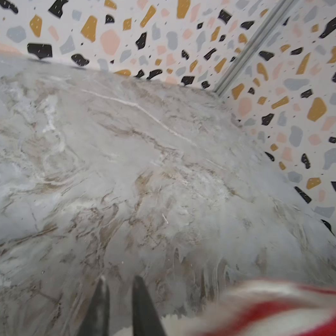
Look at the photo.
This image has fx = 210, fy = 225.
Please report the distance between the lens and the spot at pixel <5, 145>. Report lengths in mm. 281 millimetres
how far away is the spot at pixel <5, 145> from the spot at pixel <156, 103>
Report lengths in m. 0.400 metres
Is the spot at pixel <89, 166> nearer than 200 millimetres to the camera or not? no
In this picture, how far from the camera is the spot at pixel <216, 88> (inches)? 35.5 inches
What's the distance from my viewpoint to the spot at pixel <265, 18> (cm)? 77.2 centimetres
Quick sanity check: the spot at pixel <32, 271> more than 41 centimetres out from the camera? no
